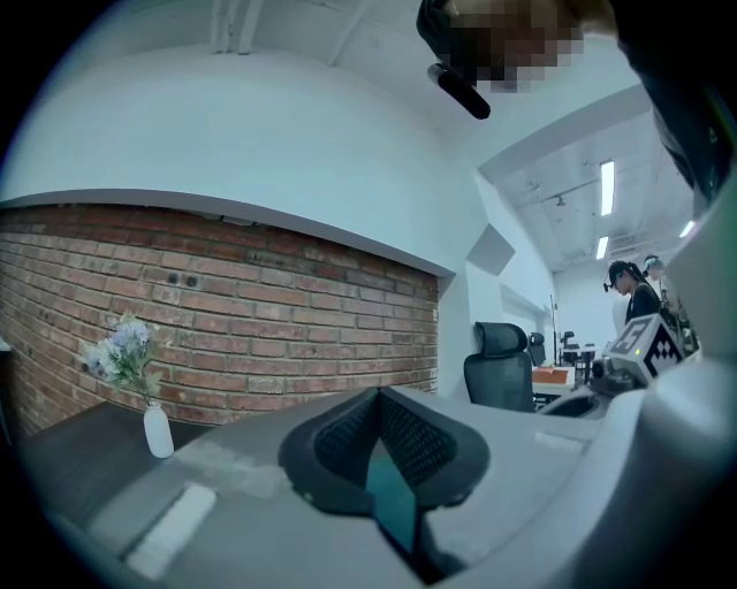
how far past the spot at pixel (426,201) is the spot at pixel (432,157), depth-wise
Use metres.
0.147

Is the spot at pixel (271,299) more than 0.2 m from where the picture was taken?
Yes.

How much more distant from the viewpoint is the spot at pixel (425,198) than the spot at pixel (343,384) (metres)?
0.213

How far away from the viewer does the spot at pixel (461,247) sit (metres)?
0.814

How far into the scene is the spot at pixel (366,209), counting from the camera (metres)?
0.600

